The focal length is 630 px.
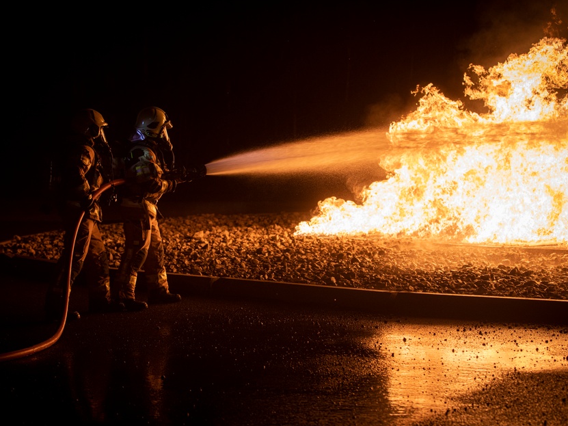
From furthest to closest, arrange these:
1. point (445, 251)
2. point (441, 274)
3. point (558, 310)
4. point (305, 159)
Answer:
point (305, 159)
point (445, 251)
point (441, 274)
point (558, 310)

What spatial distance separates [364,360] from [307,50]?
44.4ft

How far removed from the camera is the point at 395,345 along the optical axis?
572 centimetres

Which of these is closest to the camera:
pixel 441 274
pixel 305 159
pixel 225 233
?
pixel 441 274

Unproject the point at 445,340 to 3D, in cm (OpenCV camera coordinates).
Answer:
(150, 118, 584)

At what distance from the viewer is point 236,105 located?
1757cm

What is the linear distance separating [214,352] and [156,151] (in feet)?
9.18

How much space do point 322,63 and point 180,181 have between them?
1076 centimetres

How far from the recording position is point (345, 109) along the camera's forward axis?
669 inches

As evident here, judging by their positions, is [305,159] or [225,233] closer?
[225,233]

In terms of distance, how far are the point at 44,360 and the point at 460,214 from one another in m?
7.26

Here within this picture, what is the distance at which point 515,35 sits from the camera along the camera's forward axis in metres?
15.1

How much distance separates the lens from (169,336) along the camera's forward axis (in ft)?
20.0

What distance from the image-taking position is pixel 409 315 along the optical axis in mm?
6809

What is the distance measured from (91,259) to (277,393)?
10.7 feet

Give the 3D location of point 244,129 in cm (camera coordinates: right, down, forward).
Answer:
(-110, -231, 1736)

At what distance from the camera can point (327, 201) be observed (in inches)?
507

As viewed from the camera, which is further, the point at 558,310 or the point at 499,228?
the point at 499,228

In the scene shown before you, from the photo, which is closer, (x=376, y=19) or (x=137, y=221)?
(x=137, y=221)

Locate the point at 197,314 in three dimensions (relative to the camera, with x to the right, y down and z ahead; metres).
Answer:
(-0.95, 1.12, 6.88)

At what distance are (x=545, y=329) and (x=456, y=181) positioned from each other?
474 centimetres

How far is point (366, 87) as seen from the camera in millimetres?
16864

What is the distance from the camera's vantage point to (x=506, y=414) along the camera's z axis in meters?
4.11
